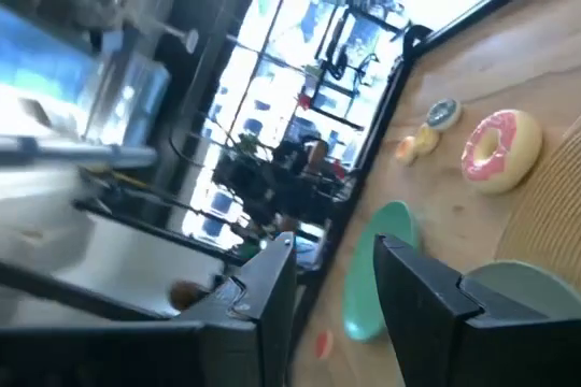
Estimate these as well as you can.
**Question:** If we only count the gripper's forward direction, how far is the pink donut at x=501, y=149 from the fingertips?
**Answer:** approx. 21.1 cm

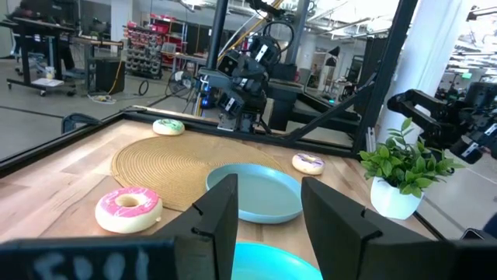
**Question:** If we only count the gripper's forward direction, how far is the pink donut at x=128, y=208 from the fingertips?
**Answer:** approx. 19.6 cm

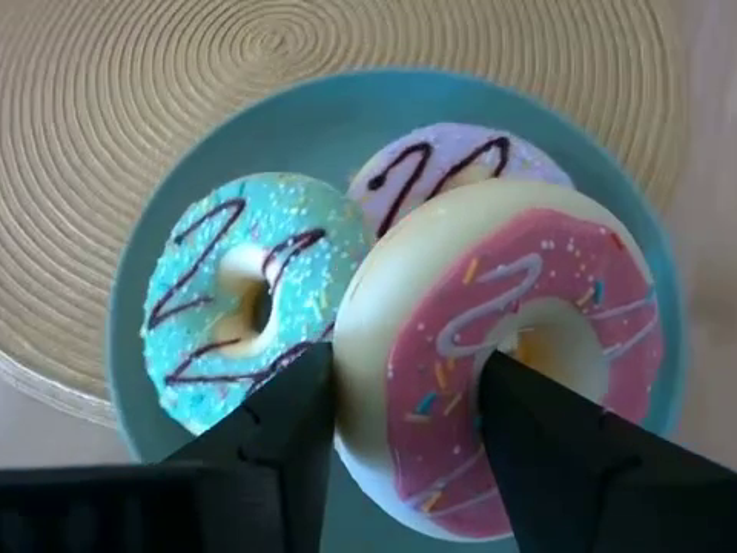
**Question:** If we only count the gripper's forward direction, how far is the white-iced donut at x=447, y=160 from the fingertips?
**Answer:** approx. 8.1 cm

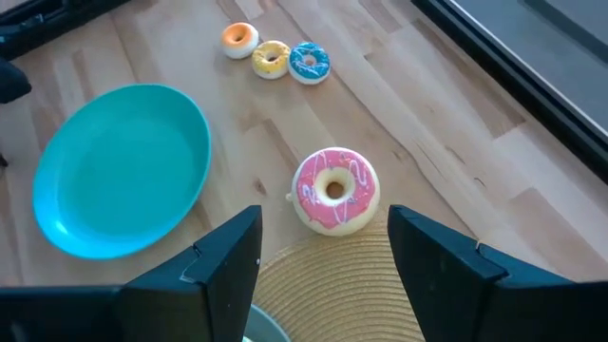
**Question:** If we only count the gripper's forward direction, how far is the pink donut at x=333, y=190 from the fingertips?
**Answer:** approx. 17.5 cm

